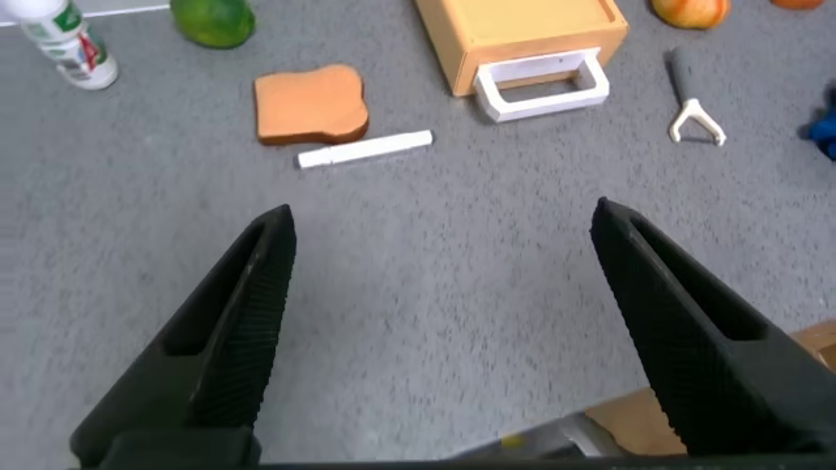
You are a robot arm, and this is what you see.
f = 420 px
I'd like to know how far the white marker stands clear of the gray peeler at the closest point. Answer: Roughly 291 millimeters
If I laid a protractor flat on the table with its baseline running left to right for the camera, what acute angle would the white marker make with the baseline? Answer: Roughly 17 deg
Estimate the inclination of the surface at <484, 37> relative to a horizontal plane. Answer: Roughly 12 deg
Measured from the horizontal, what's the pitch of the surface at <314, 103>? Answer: Roughly 1 deg
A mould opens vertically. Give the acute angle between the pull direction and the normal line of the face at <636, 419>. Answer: Roughly 10 deg
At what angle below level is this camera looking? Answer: Roughly 67 deg
